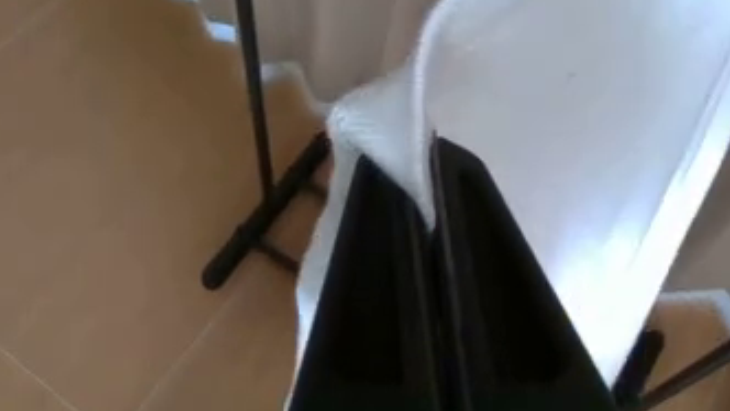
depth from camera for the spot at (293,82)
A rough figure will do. Approximately 1.6 m.
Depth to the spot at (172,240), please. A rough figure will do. Approximately 1.4 m.
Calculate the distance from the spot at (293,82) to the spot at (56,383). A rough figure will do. Approximately 0.8 m.
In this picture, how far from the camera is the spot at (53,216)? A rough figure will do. Approximately 1.4 m.
